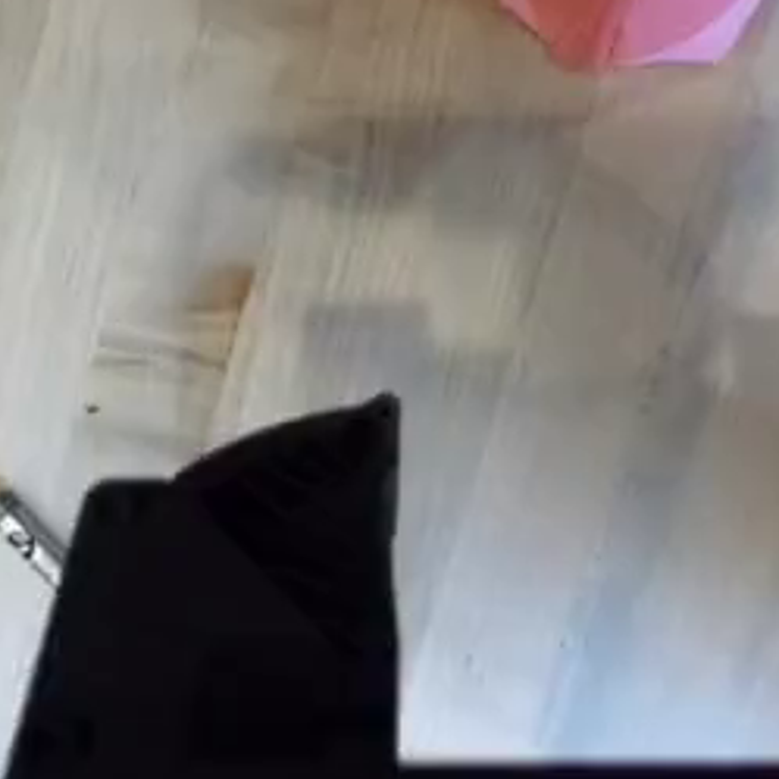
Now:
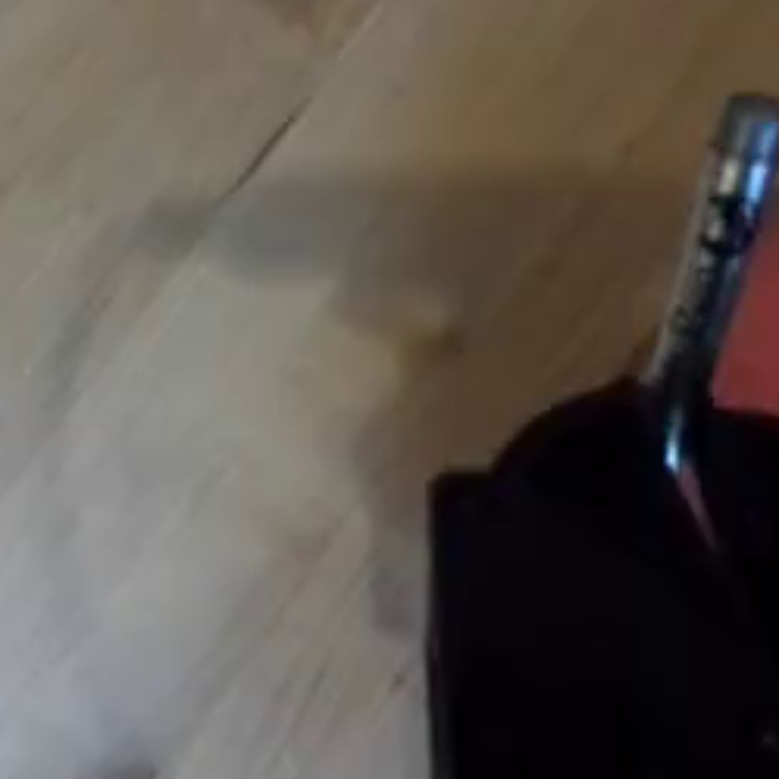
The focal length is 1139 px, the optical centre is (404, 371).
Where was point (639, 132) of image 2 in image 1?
out of view
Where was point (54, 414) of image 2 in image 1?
out of view
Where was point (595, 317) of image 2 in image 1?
out of view
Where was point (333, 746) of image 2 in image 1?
[397, 187]
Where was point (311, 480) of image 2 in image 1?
out of view
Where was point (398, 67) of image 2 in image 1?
out of view
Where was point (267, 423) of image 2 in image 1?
out of view
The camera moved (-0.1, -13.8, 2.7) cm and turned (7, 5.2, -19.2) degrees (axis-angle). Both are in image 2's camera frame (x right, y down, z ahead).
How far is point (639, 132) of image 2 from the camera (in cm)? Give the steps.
Same point in image 1: out of view, so can't triangulate
Estimated depth ≈ 37.3 cm
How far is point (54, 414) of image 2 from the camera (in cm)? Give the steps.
Same point in image 1: out of view, so can't triangulate
Estimated depth ≈ 36.5 cm
